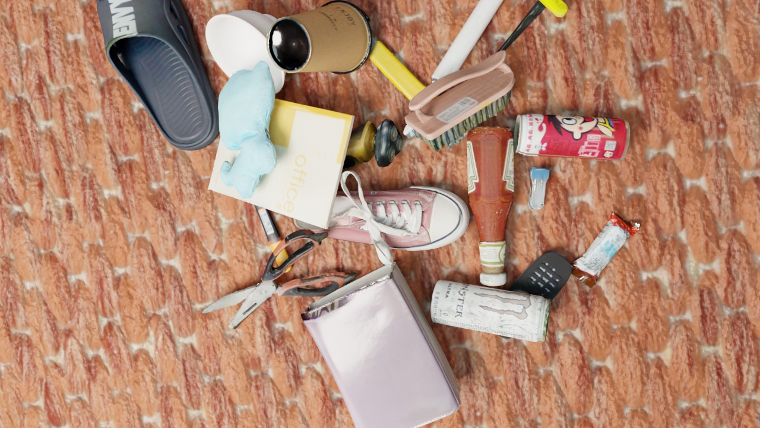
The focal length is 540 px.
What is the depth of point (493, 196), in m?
0.680
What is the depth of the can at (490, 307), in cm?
70.5
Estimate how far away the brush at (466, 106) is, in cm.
67.2
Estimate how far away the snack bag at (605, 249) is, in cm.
71.6
